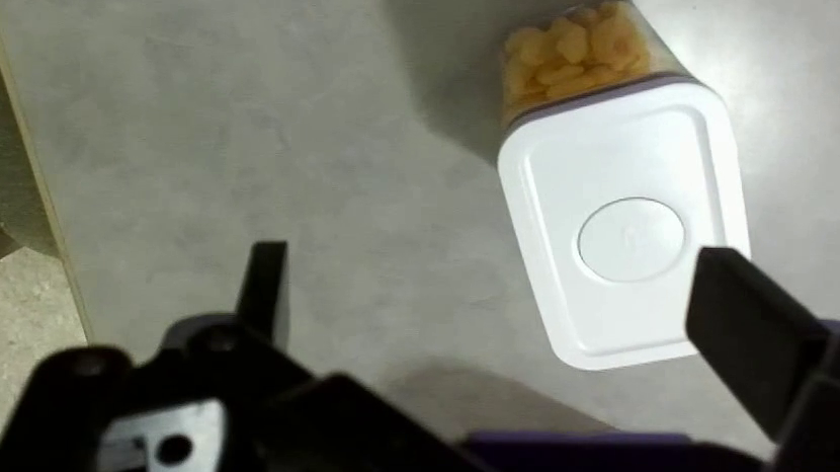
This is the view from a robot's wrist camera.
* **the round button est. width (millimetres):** 51
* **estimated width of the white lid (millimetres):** 107
